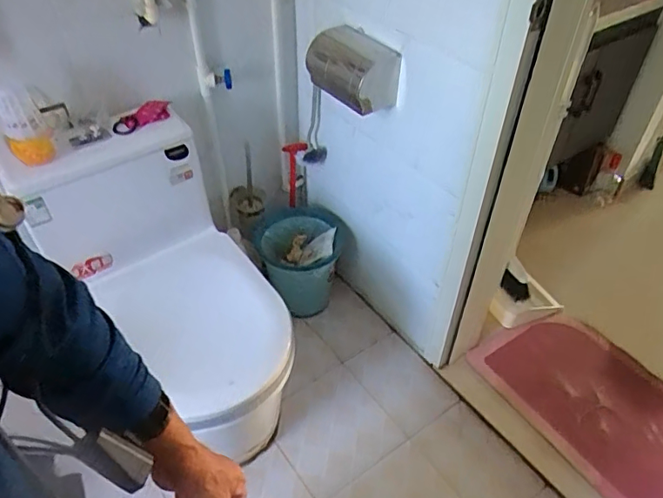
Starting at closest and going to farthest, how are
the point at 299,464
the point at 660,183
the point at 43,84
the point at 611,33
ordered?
the point at 43,84, the point at 299,464, the point at 611,33, the point at 660,183

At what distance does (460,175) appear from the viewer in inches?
49.80

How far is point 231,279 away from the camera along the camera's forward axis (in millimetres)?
1305

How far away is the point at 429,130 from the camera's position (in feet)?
4.055

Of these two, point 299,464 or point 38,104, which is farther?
point 299,464

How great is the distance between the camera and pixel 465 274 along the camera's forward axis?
148.3 cm

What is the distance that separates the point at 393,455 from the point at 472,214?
0.678m

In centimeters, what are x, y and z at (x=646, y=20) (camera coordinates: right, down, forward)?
(92.9, -67.3, 154.5)

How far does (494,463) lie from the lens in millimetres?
1380

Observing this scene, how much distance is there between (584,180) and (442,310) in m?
1.004

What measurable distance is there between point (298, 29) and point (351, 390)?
1.070 metres

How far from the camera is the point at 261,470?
4.469 ft

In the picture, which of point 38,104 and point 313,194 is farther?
point 313,194

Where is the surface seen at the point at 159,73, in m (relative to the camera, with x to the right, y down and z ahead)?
(-0.417, -0.425, 1.272)

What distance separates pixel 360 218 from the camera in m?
1.620

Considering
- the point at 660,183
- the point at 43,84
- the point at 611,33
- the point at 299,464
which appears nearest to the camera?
the point at 43,84

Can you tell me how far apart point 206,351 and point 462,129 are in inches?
31.73

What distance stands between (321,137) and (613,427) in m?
1.160

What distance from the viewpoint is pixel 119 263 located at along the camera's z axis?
50.09 inches

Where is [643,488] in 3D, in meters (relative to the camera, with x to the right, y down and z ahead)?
(0.790, 0.607, 1.329)

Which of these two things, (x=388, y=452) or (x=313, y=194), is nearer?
(x=388, y=452)

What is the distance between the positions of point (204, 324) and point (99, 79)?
624 millimetres

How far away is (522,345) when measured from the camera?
162.0 centimetres
